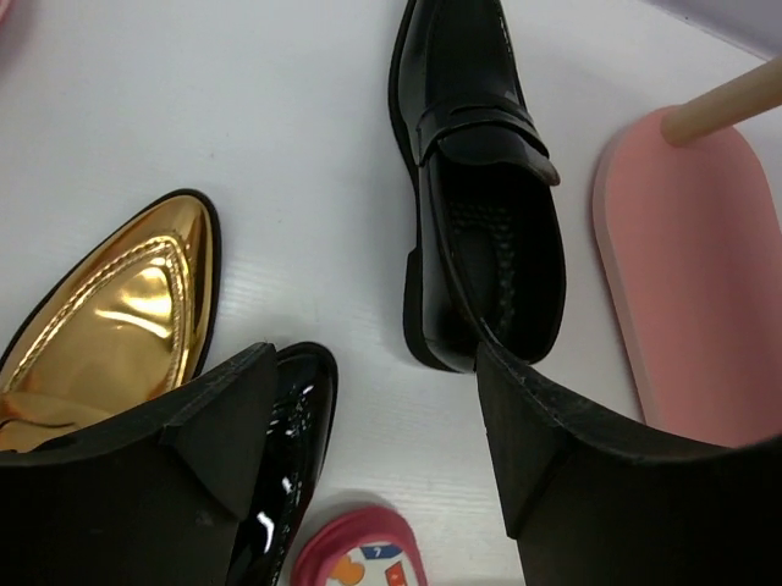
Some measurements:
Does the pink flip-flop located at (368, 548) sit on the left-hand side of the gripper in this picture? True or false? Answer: true
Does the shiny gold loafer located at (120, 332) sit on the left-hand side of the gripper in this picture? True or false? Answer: true
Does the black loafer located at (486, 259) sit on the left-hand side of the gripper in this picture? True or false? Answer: false
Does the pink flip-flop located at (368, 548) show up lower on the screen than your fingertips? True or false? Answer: true
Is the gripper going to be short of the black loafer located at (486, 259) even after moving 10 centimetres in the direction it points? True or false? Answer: true
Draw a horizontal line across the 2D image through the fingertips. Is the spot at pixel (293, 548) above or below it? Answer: below
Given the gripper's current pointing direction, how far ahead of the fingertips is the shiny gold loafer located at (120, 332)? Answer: 61 millimetres
